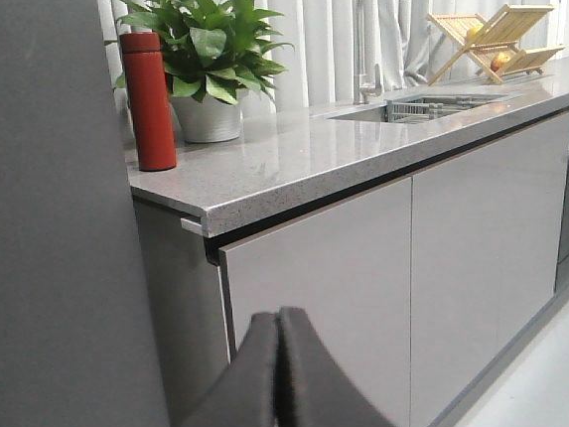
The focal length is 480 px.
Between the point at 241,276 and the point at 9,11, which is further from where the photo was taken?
the point at 241,276

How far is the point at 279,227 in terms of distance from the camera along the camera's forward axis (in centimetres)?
73.8

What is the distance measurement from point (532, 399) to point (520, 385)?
0.214 ft

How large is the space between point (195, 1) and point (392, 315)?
0.78 metres

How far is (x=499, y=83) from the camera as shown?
183.2 centimetres

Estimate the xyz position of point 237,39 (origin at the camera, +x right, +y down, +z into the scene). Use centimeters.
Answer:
(-9.7, -36.0, 100.4)

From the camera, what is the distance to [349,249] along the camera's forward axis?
2.864 feet

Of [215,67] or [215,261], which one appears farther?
[215,67]

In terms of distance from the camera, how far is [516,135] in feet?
4.29

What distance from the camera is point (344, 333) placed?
3.001 feet

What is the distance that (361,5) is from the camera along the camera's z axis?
4.917ft

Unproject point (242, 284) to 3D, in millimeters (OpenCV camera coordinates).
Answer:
(-61, 104, 713)

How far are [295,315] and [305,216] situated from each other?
2.229ft

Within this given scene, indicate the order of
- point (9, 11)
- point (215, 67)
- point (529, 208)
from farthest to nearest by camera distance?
1. point (529, 208)
2. point (215, 67)
3. point (9, 11)

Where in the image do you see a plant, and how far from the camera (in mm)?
(207, 51), 927 mm

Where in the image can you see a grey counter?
(336, 150)

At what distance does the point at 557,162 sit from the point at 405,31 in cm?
73.1

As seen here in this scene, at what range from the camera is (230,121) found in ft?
3.58

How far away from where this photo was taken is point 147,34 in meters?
0.78

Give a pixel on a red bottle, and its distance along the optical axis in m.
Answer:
(148, 99), 0.814 m

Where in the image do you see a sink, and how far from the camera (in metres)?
(426, 104), 1.528 metres
